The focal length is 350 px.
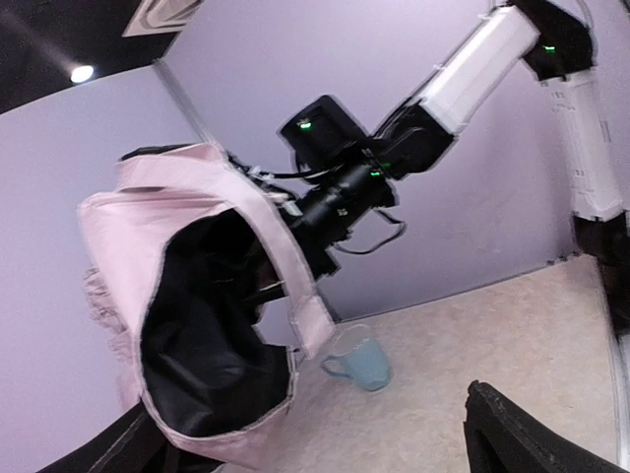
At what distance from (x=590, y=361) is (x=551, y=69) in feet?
1.248

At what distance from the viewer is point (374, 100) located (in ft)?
2.236

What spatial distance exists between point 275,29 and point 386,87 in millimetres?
294

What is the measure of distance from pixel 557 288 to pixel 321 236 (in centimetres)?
47.0

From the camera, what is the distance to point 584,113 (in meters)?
0.312

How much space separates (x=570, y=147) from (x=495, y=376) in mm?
344

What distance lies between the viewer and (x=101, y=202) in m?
0.189

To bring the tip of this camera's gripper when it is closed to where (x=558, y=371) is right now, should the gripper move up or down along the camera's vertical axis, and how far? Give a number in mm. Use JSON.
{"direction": "down", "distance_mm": 134}

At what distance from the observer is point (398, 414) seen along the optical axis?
510 mm

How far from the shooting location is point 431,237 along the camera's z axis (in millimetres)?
777

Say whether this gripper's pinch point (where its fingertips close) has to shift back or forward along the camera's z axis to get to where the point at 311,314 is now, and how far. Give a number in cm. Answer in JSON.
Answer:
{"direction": "forward", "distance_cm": 9.4}

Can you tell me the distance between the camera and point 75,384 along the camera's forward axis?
20.10 inches

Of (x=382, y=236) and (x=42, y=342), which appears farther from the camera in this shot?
(x=382, y=236)

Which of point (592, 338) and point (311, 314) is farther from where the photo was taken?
point (592, 338)

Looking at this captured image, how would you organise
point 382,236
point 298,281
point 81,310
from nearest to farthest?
point 298,281 < point 81,310 < point 382,236

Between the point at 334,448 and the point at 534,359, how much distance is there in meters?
0.355

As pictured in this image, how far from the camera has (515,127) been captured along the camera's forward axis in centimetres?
56.9

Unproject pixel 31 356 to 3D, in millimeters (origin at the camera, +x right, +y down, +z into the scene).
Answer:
(-528, 220, 466)

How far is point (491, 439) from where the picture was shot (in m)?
0.077

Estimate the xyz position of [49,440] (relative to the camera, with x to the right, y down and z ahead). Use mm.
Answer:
(-490, 375, 429)

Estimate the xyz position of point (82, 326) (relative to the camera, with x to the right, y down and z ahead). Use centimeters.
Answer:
(-45.9, 17.5, 56.2)

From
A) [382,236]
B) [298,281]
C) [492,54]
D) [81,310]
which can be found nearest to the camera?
[298,281]

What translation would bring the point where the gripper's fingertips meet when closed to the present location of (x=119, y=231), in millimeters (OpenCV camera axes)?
(-102, -54, 65)

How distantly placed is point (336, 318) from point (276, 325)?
0.713 feet

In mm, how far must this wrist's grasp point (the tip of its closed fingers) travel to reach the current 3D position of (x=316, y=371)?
744

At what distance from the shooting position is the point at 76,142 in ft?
2.148
